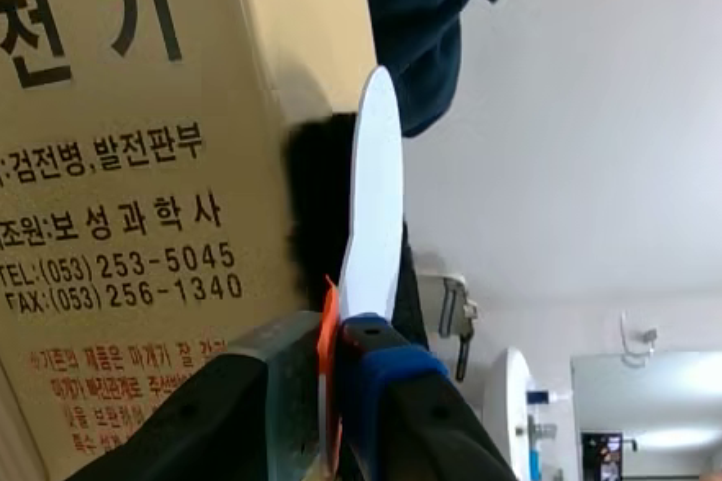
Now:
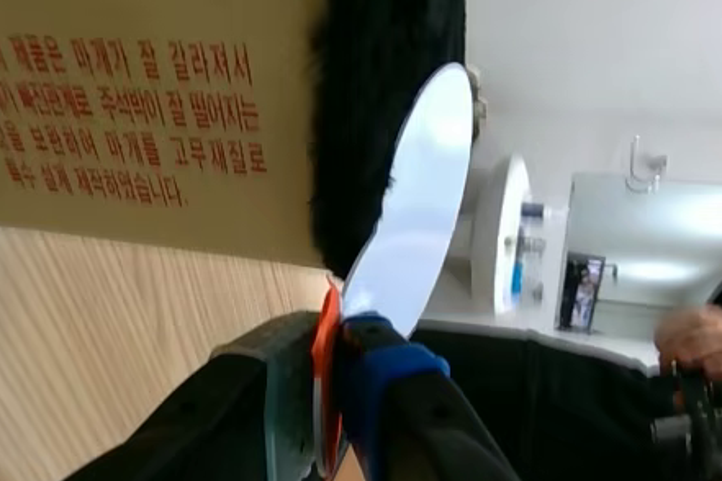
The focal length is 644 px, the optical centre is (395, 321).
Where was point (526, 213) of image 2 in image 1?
[532, 401]
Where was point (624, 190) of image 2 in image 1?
[622, 366]
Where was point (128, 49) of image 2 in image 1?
[170, 349]
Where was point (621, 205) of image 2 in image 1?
[622, 379]
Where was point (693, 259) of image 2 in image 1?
[705, 420]
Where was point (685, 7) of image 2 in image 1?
[637, 201]
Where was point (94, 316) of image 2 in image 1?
out of view
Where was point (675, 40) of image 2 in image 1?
[636, 228]
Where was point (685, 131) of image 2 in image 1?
[666, 304]
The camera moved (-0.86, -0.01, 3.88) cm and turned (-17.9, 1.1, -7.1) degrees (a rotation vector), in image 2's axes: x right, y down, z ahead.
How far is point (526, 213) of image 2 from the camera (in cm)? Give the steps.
Same point in image 1: (532, 401)
Lens distortion: small
Without the rotation = (532, 401) rotated by (17.9, -1.1, 7.1) degrees = (522, 214)
Disparity in x = 522 - 526 = -4 px, too small to triangulate
Depth by eye ≈ 244.8 cm
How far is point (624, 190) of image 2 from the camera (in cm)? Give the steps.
Same point in image 1: (622, 366)
Lens distortion: small
Without the rotation = (622, 366) rotated by (17.9, -1.1, 7.1) degrees = (618, 190)
Disparity in x = 618 - 624 = -6 px, too small to triangulate
Depth by eye ≈ 239.0 cm
